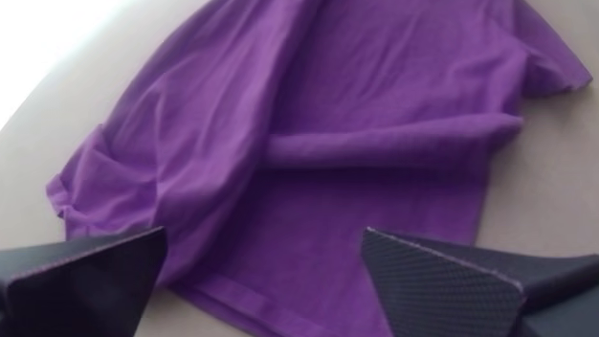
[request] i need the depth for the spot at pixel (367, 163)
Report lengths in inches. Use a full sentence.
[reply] The estimated depth of the spot at pixel (367, 163) from the camera is 9.0 inches.
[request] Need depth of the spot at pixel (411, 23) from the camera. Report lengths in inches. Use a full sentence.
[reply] In this image, the depth of the spot at pixel (411, 23) is roughly 11.6 inches.
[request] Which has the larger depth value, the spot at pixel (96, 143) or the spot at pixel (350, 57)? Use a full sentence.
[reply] Given the spot at pixel (96, 143) and the spot at pixel (350, 57), the farther one from the lens is the spot at pixel (350, 57).
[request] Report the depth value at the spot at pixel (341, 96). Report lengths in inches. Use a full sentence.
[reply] In this image, the depth of the spot at pixel (341, 96) is roughly 10.5 inches.
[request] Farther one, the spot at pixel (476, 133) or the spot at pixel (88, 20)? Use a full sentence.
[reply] Between the spot at pixel (476, 133) and the spot at pixel (88, 20), the object deeper in the scene is the spot at pixel (88, 20).
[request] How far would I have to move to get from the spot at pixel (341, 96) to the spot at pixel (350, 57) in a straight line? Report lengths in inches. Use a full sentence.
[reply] As the crow flies, the spot at pixel (341, 96) to the spot at pixel (350, 57) is 1.7 inches.
